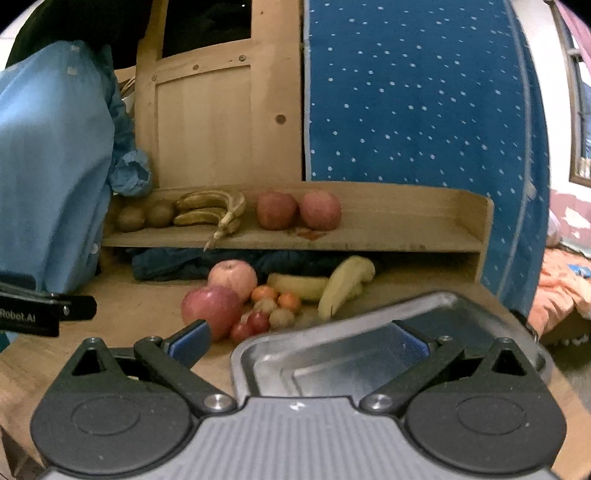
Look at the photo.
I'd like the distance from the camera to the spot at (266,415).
~51 millimeters

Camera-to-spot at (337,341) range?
~277 millimeters

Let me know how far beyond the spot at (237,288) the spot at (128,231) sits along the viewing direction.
~112 millimeters

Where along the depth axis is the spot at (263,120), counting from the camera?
~434 millimeters

